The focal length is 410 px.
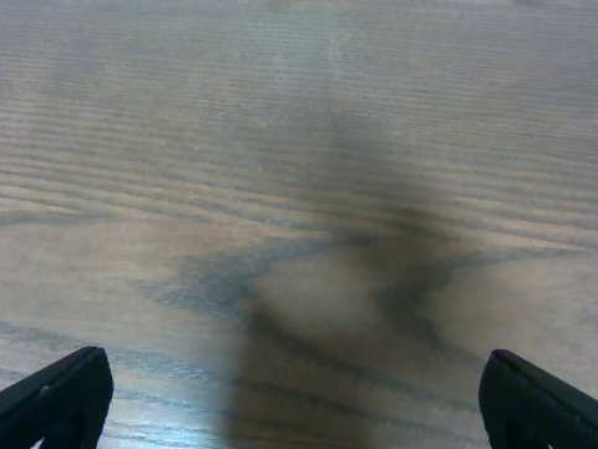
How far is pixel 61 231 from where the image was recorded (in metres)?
0.211

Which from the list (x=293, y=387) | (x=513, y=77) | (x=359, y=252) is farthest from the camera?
(x=513, y=77)

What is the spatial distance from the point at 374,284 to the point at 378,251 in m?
0.018

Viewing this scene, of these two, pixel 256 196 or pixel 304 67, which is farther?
pixel 304 67

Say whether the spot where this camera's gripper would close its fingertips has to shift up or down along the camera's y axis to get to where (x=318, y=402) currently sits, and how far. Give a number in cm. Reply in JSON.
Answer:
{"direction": "down", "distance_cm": 4.5}

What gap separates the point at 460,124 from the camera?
239 mm

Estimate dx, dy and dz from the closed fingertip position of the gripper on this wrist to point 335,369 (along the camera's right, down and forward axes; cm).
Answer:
(2.0, 3.2, 8.9)

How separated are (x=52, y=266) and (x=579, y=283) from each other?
0.265 m

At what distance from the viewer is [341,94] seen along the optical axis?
24.7 centimetres

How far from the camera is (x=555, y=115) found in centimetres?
24.2

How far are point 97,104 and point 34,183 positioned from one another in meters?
0.061

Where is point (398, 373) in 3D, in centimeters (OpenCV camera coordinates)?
(4.5, 6.8, 18.4)

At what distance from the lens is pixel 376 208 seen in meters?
0.217

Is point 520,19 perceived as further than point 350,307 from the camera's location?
Yes

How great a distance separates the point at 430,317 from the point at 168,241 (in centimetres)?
13.6

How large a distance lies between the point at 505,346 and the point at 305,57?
0.654 ft

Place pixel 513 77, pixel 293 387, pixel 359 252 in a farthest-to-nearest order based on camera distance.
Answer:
pixel 513 77
pixel 359 252
pixel 293 387

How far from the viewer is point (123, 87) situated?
24.8cm

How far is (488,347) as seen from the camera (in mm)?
189

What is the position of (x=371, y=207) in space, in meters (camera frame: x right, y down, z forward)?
(0.039, -0.009, 0.217)

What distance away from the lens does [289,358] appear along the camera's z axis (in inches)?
7.33

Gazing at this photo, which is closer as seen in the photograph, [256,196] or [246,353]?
[246,353]

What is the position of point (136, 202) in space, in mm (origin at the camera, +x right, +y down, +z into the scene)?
(-88, -12, 217)

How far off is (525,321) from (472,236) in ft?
0.154

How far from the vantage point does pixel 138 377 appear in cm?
18.2

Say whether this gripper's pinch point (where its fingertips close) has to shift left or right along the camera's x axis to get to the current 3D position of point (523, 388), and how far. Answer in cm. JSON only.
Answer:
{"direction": "right", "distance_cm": 4.6}

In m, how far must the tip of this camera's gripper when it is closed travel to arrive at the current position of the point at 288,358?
0.095
